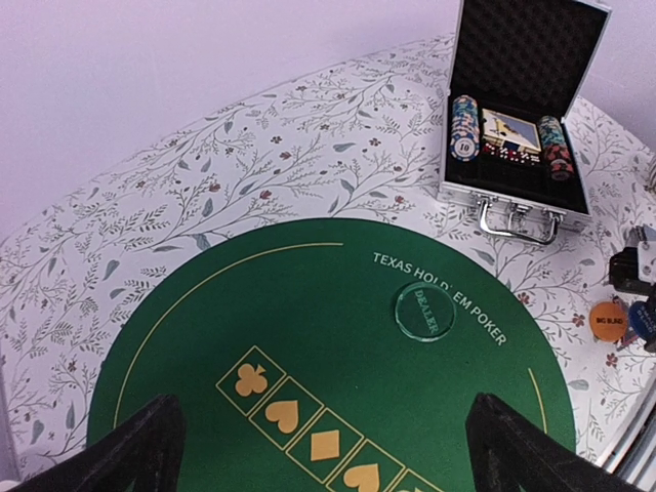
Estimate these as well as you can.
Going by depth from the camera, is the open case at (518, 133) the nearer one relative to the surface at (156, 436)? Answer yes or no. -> No.
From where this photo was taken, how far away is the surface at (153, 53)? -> 41.4 cm.
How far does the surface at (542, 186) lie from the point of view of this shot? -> 39.8 cm.
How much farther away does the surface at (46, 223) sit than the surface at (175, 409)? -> 34.6 cm.
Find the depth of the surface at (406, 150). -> 46.3 cm.
